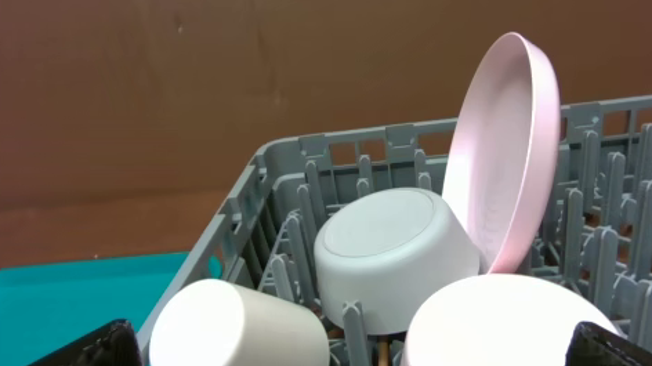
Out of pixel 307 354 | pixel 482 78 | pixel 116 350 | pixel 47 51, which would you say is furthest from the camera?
pixel 47 51

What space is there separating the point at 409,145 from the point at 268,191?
0.154 metres

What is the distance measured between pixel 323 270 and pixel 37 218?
57.0 cm

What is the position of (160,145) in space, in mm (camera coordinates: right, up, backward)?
(-233, 53, -647)

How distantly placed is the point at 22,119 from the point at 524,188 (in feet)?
2.245

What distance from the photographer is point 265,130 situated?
618 mm

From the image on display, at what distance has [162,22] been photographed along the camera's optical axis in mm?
567

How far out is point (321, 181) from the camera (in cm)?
49.9

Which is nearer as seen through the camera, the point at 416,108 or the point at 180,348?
the point at 180,348

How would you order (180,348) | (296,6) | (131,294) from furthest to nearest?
(296,6), (131,294), (180,348)

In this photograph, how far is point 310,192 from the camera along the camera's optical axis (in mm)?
493

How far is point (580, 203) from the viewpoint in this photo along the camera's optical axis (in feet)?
1.051

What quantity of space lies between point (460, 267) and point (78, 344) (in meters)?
0.245

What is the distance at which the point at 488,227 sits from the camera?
349mm

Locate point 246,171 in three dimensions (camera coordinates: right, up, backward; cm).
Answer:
(-7.4, 1.0, -42.6)

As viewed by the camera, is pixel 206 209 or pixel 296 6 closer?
pixel 296 6

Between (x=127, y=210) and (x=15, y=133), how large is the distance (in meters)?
0.198

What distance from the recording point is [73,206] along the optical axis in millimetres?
700

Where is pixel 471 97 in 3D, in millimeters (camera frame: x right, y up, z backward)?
(126, 74, -379)

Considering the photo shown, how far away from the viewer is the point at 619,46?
0.523 metres

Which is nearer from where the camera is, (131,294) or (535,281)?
(535,281)

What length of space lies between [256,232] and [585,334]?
1.136 feet

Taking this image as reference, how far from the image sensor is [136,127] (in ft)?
2.092
